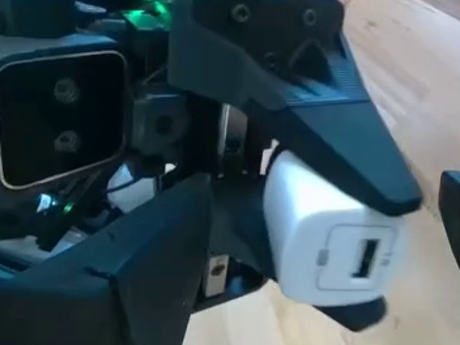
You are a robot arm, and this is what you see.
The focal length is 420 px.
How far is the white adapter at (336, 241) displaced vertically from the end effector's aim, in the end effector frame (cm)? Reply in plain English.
Offset is 0.4 cm down.
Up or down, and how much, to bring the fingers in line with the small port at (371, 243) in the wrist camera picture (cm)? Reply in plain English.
Approximately 0.5 cm down.
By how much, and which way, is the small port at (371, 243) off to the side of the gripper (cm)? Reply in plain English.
Should be 0.7 cm to the right.
